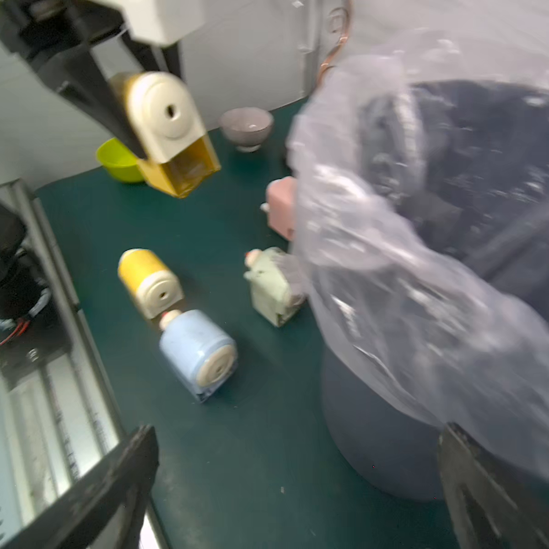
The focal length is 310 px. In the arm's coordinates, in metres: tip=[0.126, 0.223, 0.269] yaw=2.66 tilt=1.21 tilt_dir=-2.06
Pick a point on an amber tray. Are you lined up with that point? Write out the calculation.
Amber tray: pixel (188, 170)
Going straight down, the gripper lands at: (283, 532)
Offset right in the image ≈ -0.092 m
Offset up in the image ≈ 0.208 m
Image right, in the arm's axes = (cos(yaw), sin(yaw)) = (cos(2.66), sin(2.66)) = (-0.886, 0.463)
Image up, in the arm's axes = (-sin(yaw), cos(yaw)) = (-0.463, -0.886)
Move = offset right × image right + offset up × image up = -0.092 × (-0.886, 0.463) + 0.208 × (-0.463, -0.886) = (-0.015, -0.227) m
Target = tip + move = (0.126, 0.223) + (-0.015, -0.227) = (0.111, -0.004) m
Distance to move = √((-0.015)² + (-0.227)²) = 0.227 m
Lined up (within 0.02 m)? 0.227 ≥ 0.02, so no
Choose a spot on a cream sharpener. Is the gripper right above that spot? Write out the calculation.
Cream sharpener: pixel (167, 115)
Going straight down, the gripper lands at: (283, 532)
Offset right in the image ≈ -0.093 m
Offset up in the image ≈ 0.193 m
Image right, in the arm's axes = (cos(yaw), sin(yaw)) = (cos(2.66), sin(2.66)) = (-0.886, 0.463)
Image up, in the arm's axes = (-sin(yaw), cos(yaw)) = (-0.463, -0.886)
Move = offset right × image right + offset up × image up = -0.093 × (-0.886, 0.463) + 0.193 × (-0.463, -0.886) = (-0.007, -0.214) m
Target = tip + move = (0.126, 0.223) + (-0.007, -0.214) = (0.119, 0.009) m
Distance to move = √((-0.007)² + (-0.214)²) = 0.214 m
Lined up (within 0.02 m)? 0.214 ≥ 0.02, so no
